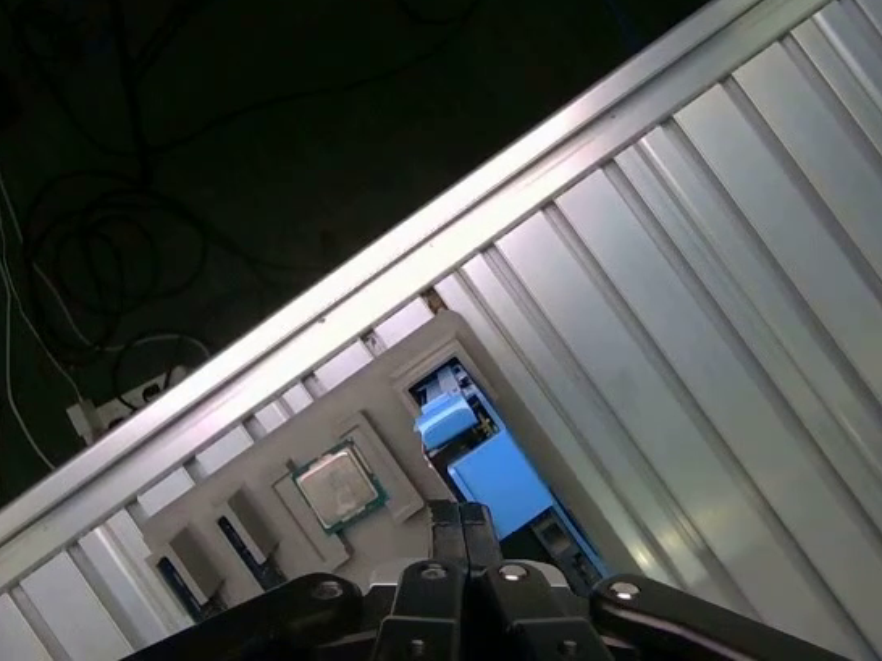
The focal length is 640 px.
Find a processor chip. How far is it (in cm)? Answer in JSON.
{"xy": [336, 484], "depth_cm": 32.3}
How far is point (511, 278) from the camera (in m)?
0.346
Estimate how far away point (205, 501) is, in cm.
33.7
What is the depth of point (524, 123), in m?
1.173
